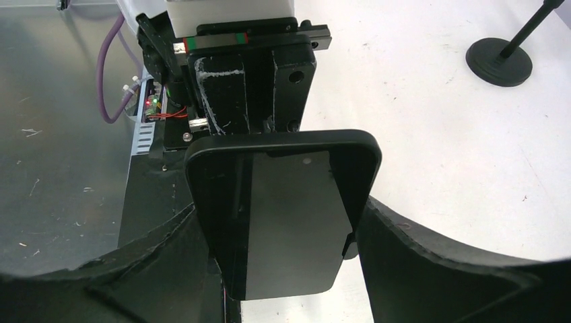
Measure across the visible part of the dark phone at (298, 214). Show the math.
Physical size ≈ 7.0 cm
Opposite edges: (199, 219), (361, 211)
Size in pixels = sqrt((361 - 199)^2 + (219 - 211)^2) = 162 px
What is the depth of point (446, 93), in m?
0.495
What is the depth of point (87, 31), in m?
0.526
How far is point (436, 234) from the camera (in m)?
0.090
